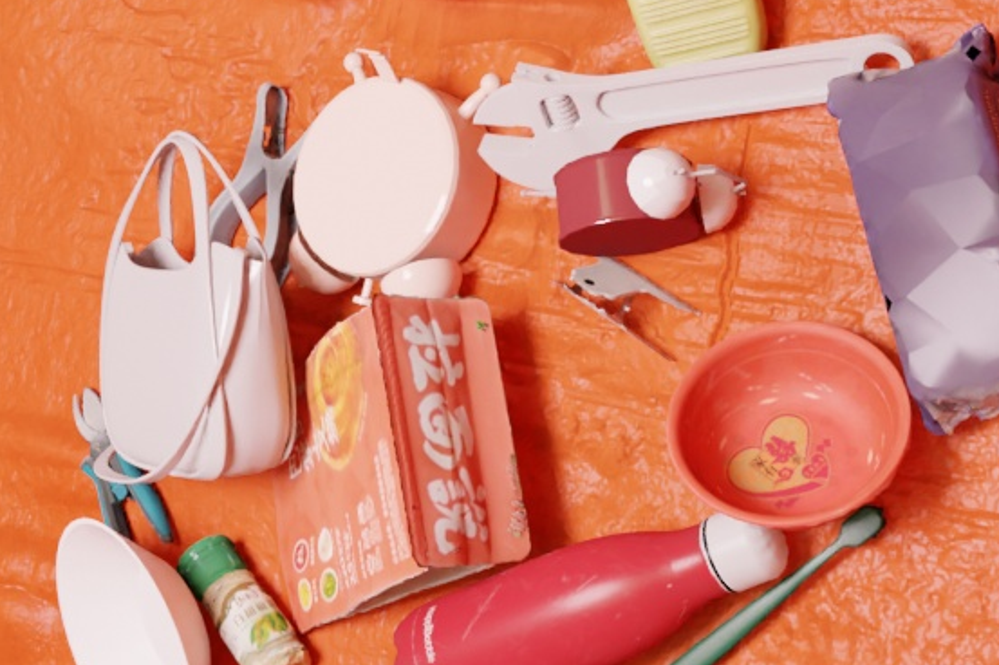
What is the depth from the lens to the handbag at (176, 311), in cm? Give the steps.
Opposite edges: (185, 131), (198, 479)
Actual size parallel to the image plane ≈ 22.9 cm
Size in pixels = sqrt((198 - 185)^2 + (479 - 131)^2) = 348 px
Focal length ≈ 1660 px
Depth = focal length * actual size / size in pixels = 1660 * 22.9 / 348 = 109.2 cm
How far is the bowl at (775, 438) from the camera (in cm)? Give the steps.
Opposite edges: (667, 424), (911, 424)
Actual size parallel to the image plane ≈ 13.1 cm
Size in pixels = 911 - 667 = 244 px
Depth = focal length * actual size / size in pixels = 1660 * 13.1 / 244 = 89.1 cm
